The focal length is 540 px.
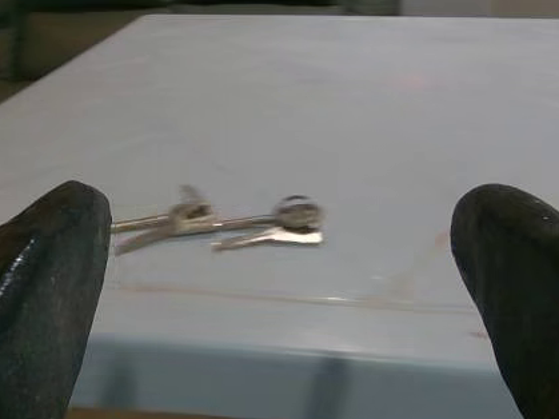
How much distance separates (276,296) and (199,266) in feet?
0.137

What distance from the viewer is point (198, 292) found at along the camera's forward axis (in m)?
0.237

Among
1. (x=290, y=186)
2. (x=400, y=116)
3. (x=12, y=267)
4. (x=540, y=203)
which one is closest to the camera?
(x=12, y=267)

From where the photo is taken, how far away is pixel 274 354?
208 mm

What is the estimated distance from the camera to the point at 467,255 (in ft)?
0.336

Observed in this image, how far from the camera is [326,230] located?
11.25 inches

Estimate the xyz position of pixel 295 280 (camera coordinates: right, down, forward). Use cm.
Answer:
(0.7, 3.2, 24.7)

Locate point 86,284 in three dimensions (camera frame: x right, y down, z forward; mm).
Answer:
(-32, 12, 87)

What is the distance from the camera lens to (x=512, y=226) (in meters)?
0.087

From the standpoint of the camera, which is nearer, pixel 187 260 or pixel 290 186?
pixel 187 260

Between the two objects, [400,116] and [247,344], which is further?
[400,116]

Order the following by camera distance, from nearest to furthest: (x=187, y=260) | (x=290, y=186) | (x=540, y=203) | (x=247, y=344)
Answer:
(x=540, y=203), (x=247, y=344), (x=187, y=260), (x=290, y=186)

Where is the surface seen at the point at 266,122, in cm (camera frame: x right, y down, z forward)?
(-1.1, -7.2, 43.9)

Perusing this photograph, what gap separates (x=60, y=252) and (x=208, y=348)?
14.2 cm

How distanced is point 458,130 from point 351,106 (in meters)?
0.094

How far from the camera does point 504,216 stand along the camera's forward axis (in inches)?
3.53

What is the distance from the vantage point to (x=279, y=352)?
0.684ft

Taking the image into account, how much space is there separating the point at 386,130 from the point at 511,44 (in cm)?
47.1

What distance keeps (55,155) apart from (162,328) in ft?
0.679

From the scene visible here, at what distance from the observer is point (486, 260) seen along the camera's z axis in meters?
0.095

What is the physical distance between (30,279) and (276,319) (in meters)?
0.165

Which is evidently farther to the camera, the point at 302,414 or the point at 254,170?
the point at 254,170

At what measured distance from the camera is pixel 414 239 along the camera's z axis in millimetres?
280
